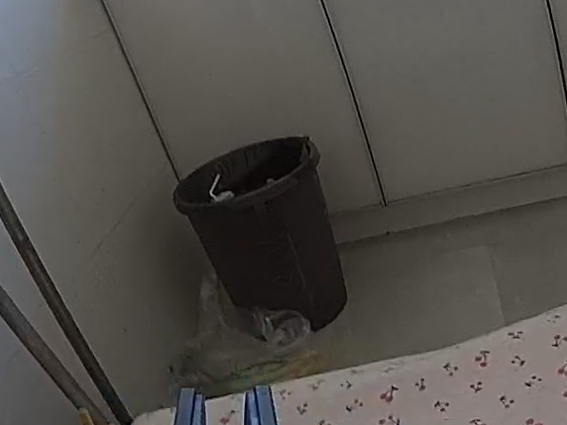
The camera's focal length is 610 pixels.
object width the dark bin @ (266, 236) (mm) ... 217
the dark bin @ (266, 236) depth from viewpoint (mm) ... 973
